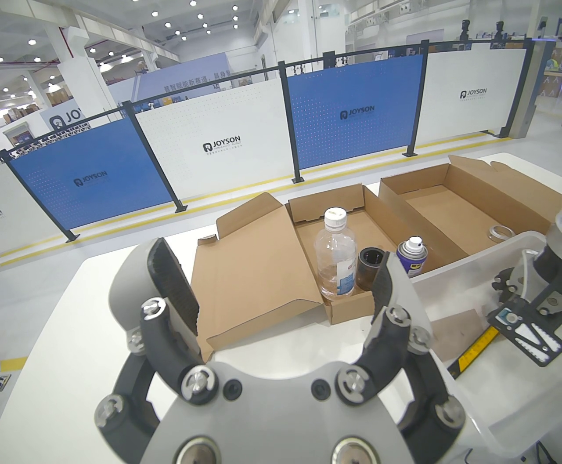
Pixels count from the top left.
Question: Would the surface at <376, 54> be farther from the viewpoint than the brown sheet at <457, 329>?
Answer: Yes

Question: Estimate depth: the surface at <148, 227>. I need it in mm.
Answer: 2300 millimetres

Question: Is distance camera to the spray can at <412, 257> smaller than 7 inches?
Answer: No

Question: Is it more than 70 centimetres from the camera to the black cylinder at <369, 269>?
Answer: No

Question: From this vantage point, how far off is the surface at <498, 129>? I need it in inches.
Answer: 98.3 inches

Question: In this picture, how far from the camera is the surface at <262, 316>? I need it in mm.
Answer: 306 millimetres

